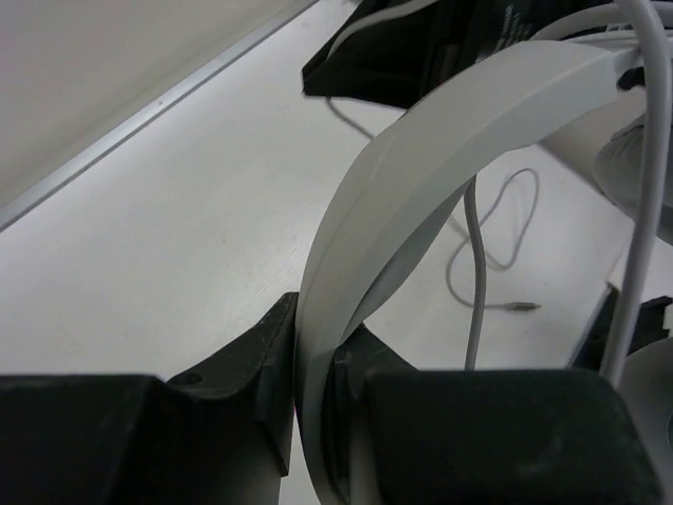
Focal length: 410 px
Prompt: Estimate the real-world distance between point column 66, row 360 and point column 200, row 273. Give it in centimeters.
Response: about 18.2 cm

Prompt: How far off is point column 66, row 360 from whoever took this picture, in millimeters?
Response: about 480 mm

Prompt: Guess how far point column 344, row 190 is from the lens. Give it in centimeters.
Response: about 10.6 cm

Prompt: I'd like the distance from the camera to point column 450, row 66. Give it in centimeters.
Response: about 24.5 cm

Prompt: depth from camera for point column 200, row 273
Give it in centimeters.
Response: about 54.6 cm

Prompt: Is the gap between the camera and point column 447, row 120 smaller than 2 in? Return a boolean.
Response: false

